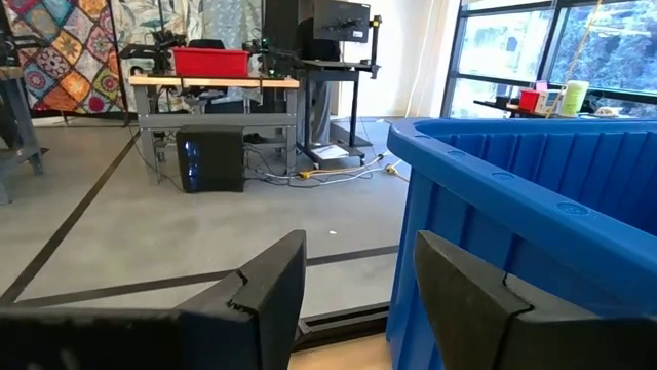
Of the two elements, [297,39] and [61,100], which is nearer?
[297,39]

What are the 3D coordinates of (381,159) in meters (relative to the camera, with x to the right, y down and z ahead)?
(0.549, -0.314, 3.682)

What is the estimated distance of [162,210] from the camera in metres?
2.355

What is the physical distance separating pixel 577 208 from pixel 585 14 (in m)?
4.456

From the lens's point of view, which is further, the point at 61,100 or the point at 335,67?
the point at 61,100

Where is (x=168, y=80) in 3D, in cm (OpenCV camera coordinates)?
(-119.1, -78.6, 241.3)

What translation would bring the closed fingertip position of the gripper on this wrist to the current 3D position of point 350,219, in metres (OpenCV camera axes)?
(0.125, 0.203, 2.272)

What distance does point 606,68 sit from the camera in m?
3.210

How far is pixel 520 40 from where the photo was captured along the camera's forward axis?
4006 millimetres

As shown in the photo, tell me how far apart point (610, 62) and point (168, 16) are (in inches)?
167.02

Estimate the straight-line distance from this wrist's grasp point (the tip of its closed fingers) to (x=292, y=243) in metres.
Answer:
0.027

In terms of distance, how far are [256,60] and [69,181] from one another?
1.887 meters

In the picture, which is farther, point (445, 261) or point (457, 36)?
point (457, 36)

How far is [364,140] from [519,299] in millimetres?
4314

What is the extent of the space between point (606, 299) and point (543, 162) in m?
0.195

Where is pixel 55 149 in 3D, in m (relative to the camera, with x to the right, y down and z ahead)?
(-2.857, -0.401, 3.403)

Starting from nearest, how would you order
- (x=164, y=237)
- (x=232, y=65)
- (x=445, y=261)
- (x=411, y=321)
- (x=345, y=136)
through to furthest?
(x=445, y=261) → (x=411, y=321) → (x=164, y=237) → (x=232, y=65) → (x=345, y=136)

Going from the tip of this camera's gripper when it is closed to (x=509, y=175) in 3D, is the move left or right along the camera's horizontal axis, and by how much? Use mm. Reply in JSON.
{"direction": "right", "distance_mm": 66}

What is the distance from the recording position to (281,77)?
2.823 m

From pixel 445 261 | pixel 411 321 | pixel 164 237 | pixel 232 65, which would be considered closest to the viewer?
pixel 445 261

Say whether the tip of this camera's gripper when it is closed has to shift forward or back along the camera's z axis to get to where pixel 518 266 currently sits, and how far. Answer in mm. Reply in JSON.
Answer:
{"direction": "forward", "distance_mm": 36}

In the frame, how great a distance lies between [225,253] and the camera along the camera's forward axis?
1.925 m

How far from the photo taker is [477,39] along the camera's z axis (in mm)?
4604

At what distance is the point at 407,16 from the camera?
15.989ft

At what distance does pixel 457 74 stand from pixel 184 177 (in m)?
4.159

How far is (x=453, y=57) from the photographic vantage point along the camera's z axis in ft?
16.188

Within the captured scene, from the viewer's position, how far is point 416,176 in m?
0.222
